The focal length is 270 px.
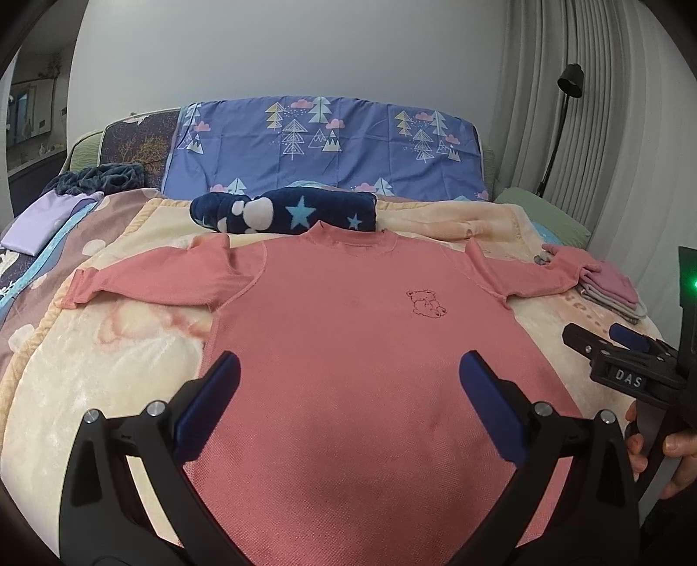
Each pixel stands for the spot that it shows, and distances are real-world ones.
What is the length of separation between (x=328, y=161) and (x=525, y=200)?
3.186 feet

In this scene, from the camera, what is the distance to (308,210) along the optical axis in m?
0.45

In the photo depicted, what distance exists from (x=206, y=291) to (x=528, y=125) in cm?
168.1

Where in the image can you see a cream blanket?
[109, 348]

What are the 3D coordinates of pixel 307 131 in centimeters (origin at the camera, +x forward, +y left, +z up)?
(102.3, 17.8, 62.3)

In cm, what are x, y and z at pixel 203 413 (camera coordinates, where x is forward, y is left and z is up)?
(7.0, 4.8, -4.6)

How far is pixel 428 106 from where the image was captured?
1.24m

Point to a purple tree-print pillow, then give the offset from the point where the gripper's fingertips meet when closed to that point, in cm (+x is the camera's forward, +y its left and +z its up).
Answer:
(323, 144), offset (91.5, 10.9, 59.8)

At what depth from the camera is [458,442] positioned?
17.8 centimetres

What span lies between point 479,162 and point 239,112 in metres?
1.21

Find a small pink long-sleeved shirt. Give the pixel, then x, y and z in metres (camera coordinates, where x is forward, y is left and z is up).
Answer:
(349, 331), at (0.287, -0.001, -0.062)

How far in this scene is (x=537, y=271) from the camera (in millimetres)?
440

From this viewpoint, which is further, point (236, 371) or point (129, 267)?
point (129, 267)

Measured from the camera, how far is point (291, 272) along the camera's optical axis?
36.9 cm

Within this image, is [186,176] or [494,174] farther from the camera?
[494,174]

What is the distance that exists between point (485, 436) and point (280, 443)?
0.568 feet

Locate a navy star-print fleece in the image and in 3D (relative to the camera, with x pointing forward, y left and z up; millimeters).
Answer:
[283,213], at (446, 113, 106)

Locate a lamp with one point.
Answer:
(566, 83)

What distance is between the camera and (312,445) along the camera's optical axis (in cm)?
17.2

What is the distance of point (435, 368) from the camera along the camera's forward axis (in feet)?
0.82

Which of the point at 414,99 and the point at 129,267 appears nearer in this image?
the point at 129,267

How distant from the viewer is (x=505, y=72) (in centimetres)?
111.2
